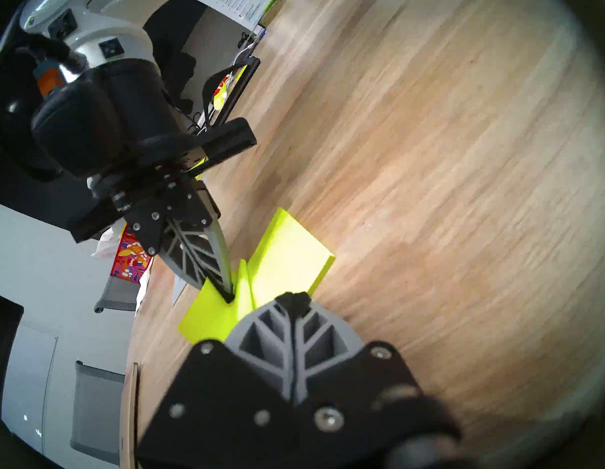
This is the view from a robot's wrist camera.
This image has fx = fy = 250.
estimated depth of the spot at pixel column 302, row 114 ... 0.23 meters.
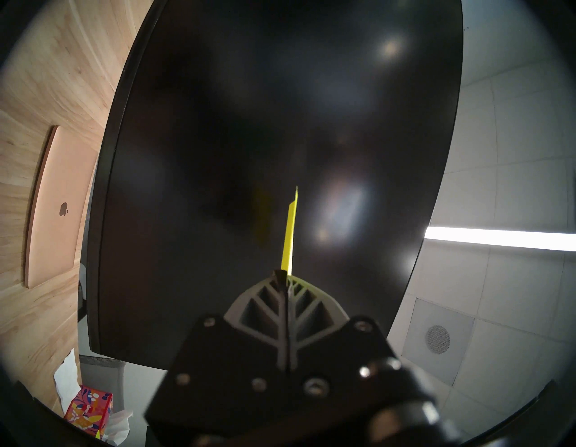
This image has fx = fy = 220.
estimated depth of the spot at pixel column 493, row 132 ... 1.54 meters.
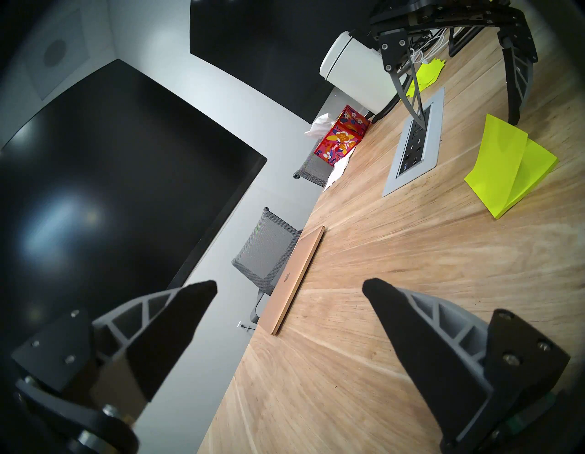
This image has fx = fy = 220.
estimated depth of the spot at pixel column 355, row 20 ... 0.80 meters.
